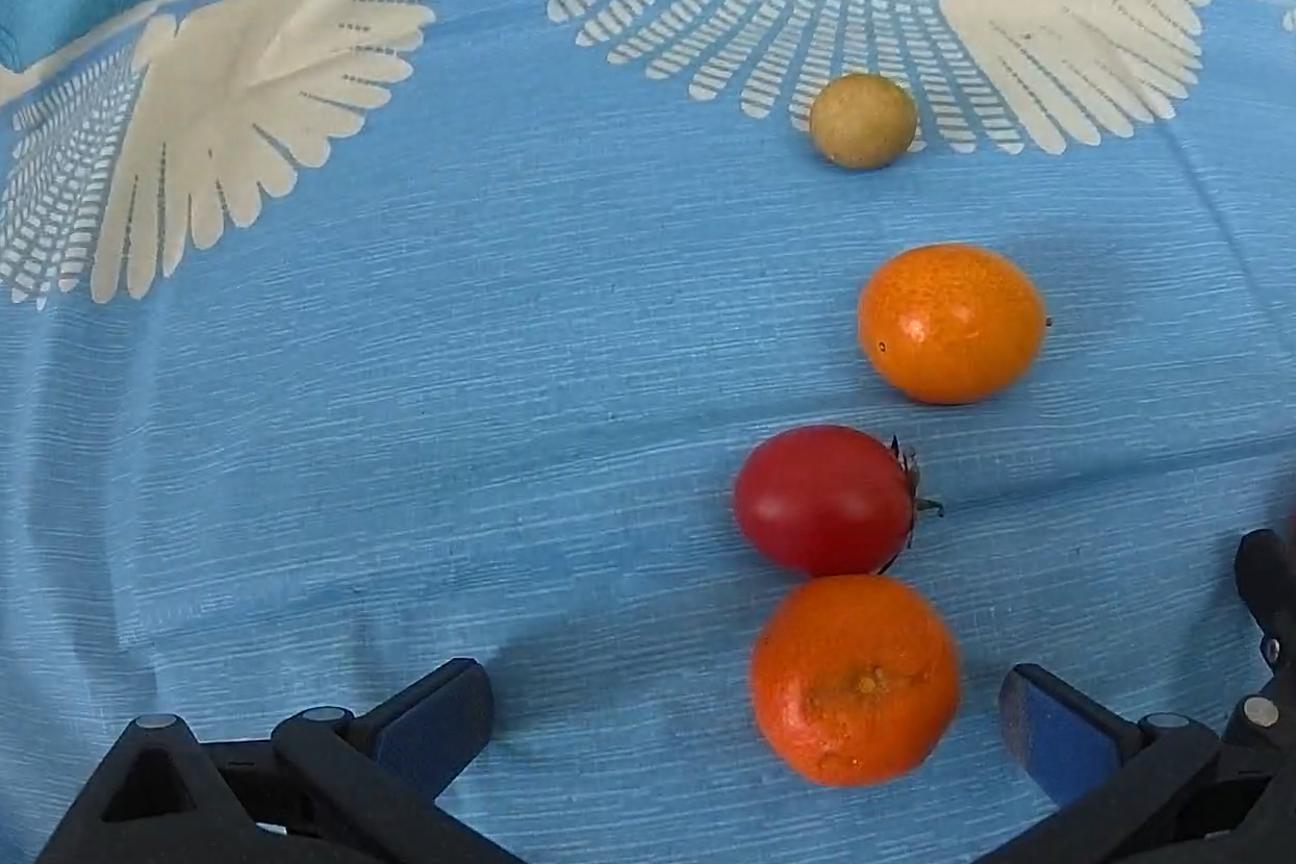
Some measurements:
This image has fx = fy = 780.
Is the blue cloth at [358, 433] most distant from the right or left edge of the photo? -> right
If the left and right halves of the photo were swapped, would the orange at [855, 680] end up in the right half? -> no
If this photo were rotated 180 degrees, would the blue cloth at [358, 433] end up left of centre? -> no
